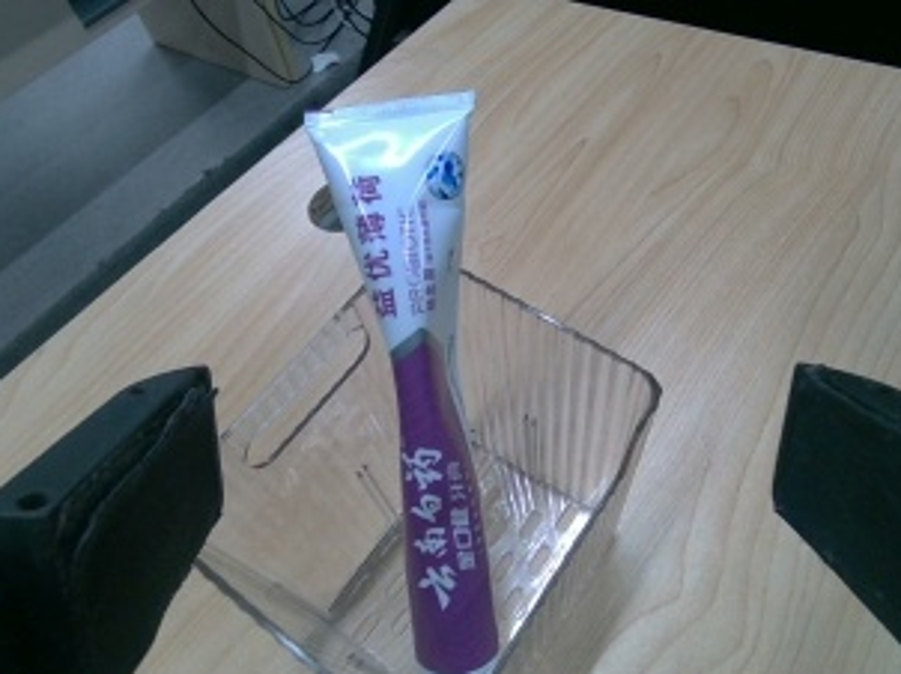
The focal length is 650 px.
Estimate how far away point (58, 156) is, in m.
1.581
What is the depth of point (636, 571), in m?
0.246
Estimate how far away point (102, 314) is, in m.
0.375
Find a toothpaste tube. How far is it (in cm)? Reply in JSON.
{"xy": [389, 144], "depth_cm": 17.0}
